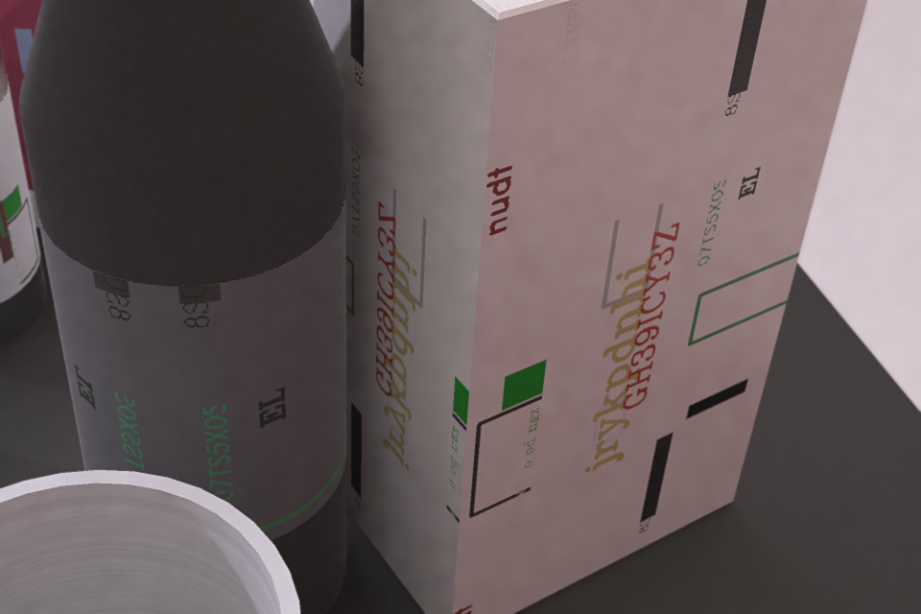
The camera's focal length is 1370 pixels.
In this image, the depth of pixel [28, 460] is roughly 36.8 cm.
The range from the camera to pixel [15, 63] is 40.5 cm.
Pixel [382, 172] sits 27.5 cm from the camera.
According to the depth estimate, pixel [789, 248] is 31.0 cm from the camera.
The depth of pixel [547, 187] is 25.1 cm.
